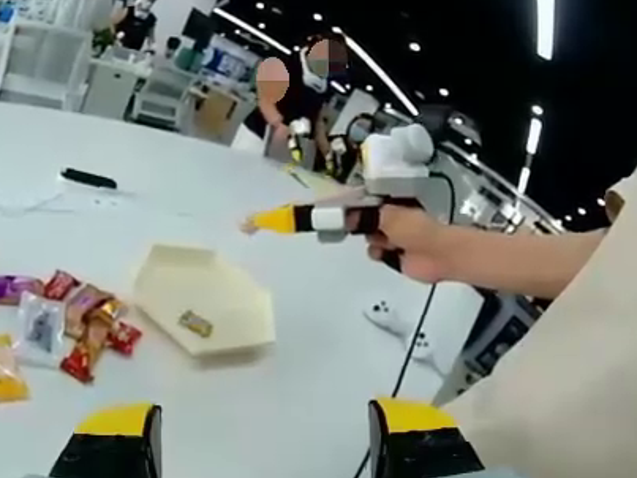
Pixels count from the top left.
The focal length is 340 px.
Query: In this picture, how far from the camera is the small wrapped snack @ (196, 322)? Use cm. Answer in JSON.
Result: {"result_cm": 40.3}
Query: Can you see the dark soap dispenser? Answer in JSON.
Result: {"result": false}
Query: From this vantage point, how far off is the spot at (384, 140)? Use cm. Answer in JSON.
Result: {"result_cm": 33.2}
